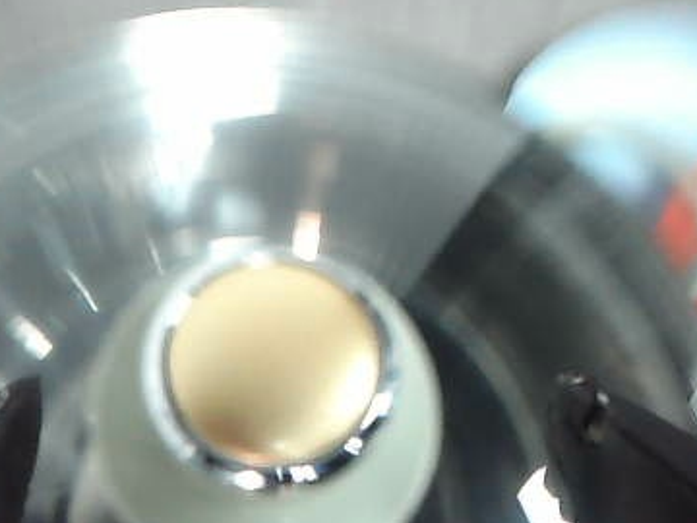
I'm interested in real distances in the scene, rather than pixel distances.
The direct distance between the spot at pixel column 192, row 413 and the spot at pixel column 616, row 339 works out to 0.14 meters.
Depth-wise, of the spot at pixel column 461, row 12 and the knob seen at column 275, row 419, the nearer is the knob seen at column 275, row 419.
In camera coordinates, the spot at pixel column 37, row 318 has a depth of 0.26 meters.
